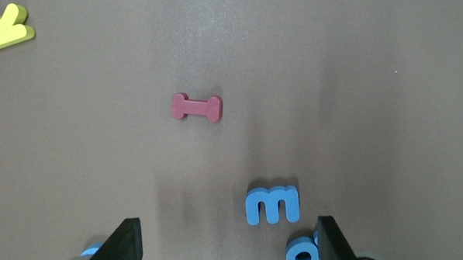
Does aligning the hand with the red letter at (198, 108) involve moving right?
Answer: no
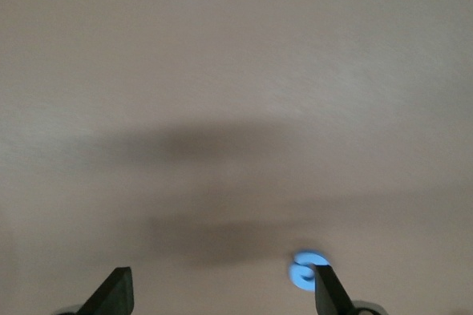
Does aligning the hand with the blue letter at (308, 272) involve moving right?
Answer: yes
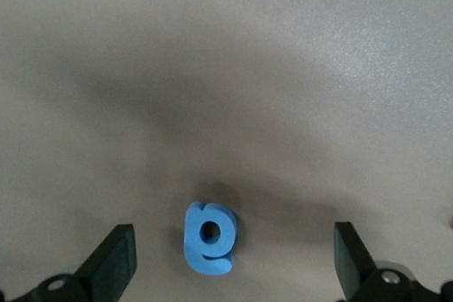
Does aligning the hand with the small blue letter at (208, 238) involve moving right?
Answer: no
